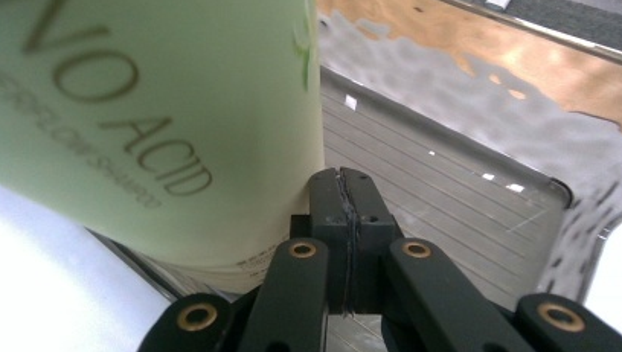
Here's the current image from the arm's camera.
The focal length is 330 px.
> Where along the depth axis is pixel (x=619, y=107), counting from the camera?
approximately 134 millimetres
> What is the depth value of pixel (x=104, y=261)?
approximately 173 millimetres
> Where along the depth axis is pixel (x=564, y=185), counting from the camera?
approximately 173 millimetres
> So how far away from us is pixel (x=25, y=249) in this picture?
approximately 178 millimetres
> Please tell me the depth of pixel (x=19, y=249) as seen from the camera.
approximately 178 millimetres
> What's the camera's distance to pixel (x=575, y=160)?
approximately 161 millimetres
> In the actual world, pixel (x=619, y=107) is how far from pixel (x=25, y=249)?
approximately 292 millimetres
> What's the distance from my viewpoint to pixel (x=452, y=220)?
approximately 172 millimetres
